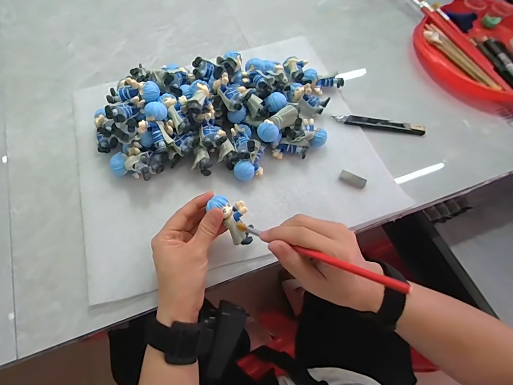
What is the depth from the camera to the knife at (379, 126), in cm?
45.6
